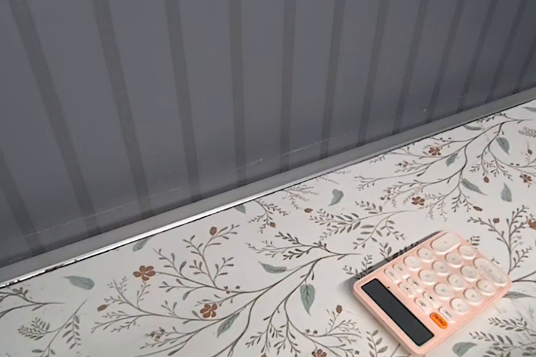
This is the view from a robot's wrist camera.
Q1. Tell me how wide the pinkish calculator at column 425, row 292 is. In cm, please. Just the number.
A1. 8.6

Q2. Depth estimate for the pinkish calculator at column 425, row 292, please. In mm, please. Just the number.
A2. 450

